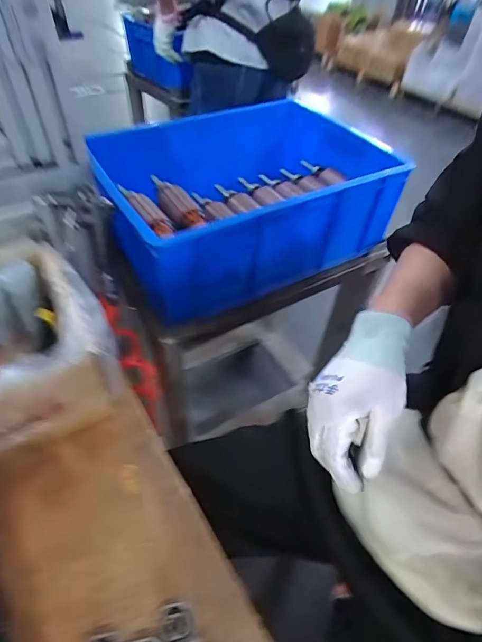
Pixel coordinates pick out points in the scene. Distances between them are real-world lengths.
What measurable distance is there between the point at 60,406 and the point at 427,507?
379 millimetres

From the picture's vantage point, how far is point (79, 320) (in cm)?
37.7

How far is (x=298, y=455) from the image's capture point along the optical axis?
0.547 metres

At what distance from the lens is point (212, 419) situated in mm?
1225

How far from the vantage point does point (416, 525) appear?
382 millimetres

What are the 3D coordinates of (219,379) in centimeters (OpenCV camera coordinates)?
(-7.2, 19.6, 126.6)

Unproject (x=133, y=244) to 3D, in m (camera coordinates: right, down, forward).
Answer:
(-0.147, -0.106, 0.521)

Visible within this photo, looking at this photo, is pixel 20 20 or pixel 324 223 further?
pixel 324 223

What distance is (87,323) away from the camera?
0.381 metres

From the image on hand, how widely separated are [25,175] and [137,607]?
454mm

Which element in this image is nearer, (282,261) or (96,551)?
(96,551)

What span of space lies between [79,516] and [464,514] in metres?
0.370

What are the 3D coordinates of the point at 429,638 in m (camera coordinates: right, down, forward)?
(0.199, 0.336, 0.400)

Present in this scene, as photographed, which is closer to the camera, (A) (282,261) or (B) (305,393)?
(A) (282,261)

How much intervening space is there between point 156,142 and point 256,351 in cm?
75.4

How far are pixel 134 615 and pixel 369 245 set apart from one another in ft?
2.137

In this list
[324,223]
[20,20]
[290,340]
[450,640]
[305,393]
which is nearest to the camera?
[20,20]

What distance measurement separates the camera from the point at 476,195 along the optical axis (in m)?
0.347

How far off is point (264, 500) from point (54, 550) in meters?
0.263

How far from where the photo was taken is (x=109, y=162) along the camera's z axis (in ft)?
2.341

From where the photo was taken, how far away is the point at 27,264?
43.4 centimetres

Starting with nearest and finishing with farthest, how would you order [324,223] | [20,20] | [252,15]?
1. [20,20]
2. [324,223]
3. [252,15]

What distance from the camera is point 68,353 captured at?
349 mm
